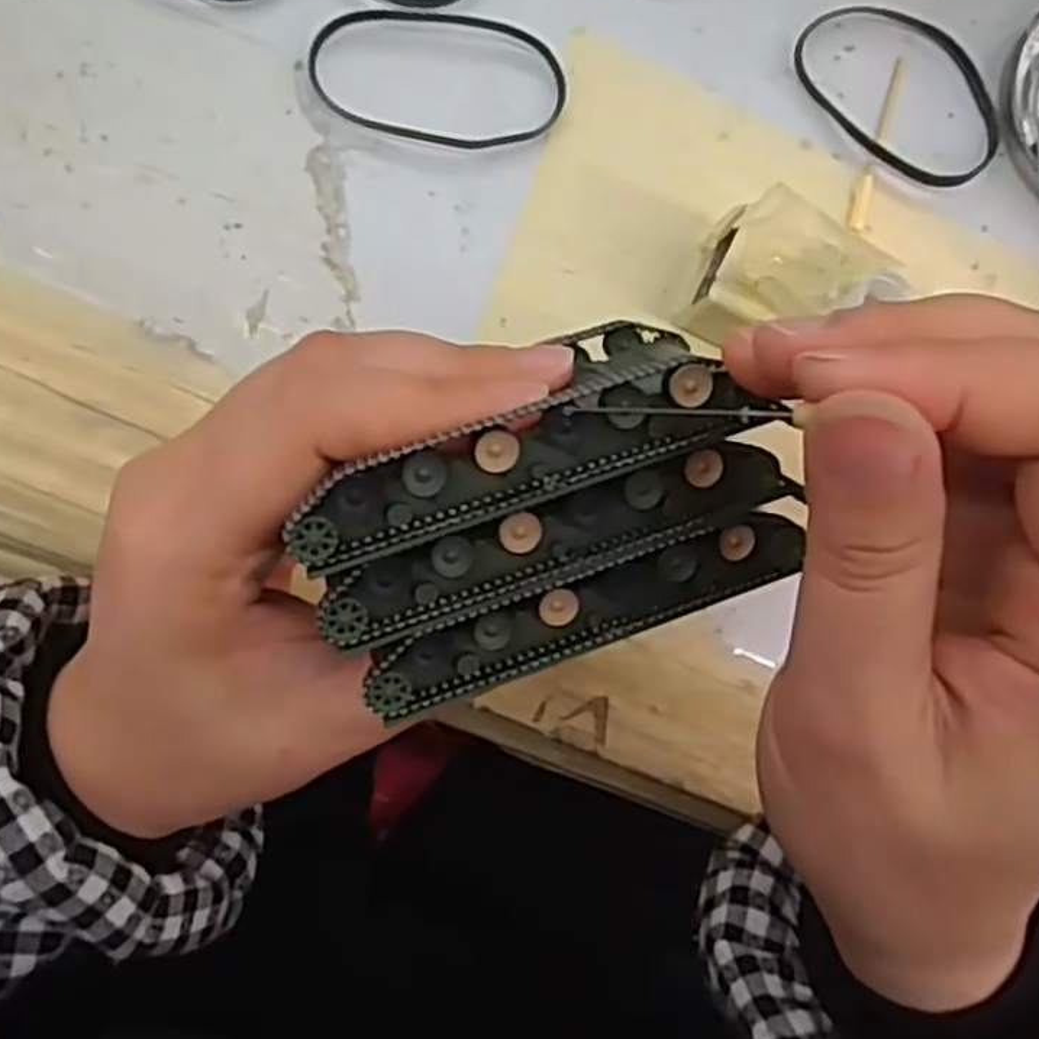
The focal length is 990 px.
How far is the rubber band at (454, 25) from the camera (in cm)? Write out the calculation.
Endpoints: (307, 54), (566, 102)
Actual size: about 7.7 cm
Size in pixels = sqrt((566 - 307)^2 + (102 - 54)^2) = 263 px
Depth = focal length * actual size / size in pixels = 990 * 7.7 / 263 = 29.0 cm
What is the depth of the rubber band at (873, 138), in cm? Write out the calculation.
Endpoints: (820, 13), (981, 175)
Actual size: about 7.1 cm
Size in pixels = sqrt((981 - 820)^2 + (175 - 13)^2) = 228 px
Depth = focal length * actual size / size in pixels = 990 * 7.1 / 228 = 30.8 cm
